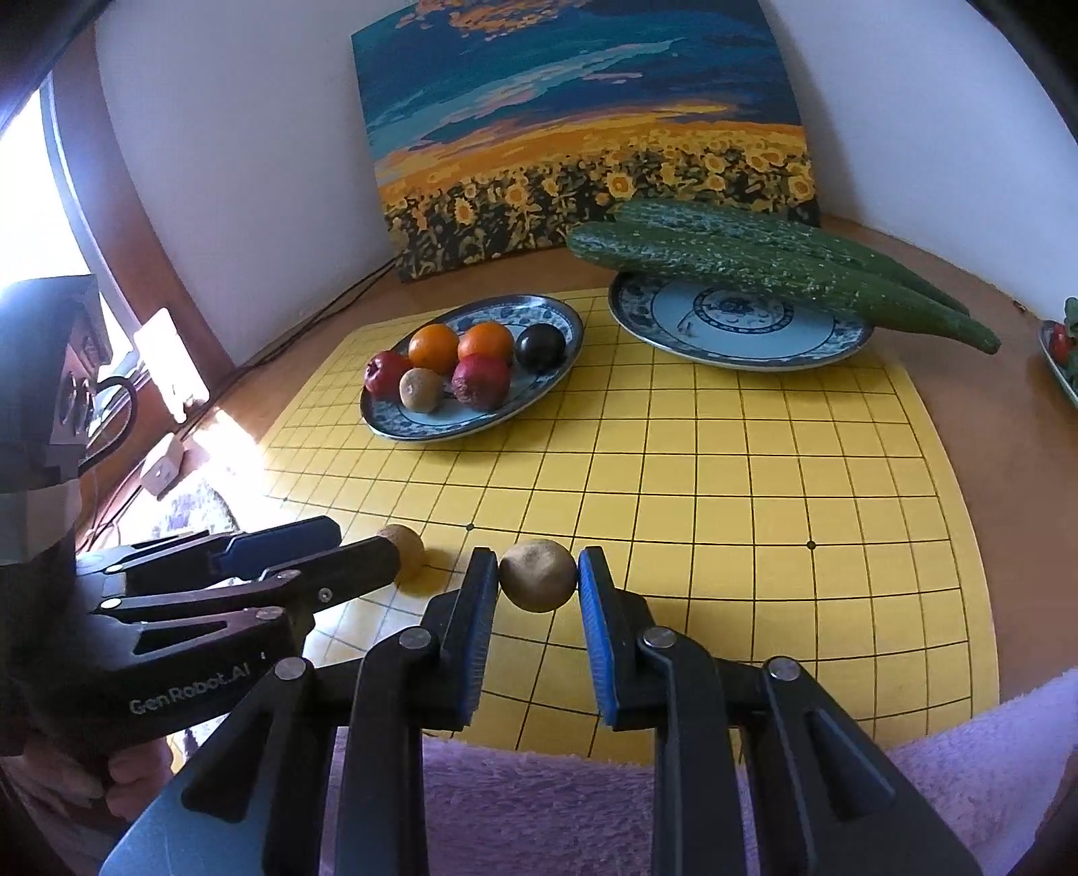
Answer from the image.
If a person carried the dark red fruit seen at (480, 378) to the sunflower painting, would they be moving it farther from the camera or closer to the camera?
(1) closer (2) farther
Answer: 2
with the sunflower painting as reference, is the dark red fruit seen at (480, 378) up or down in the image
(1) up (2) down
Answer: 2
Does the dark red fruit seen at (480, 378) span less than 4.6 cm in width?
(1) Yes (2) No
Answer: 1
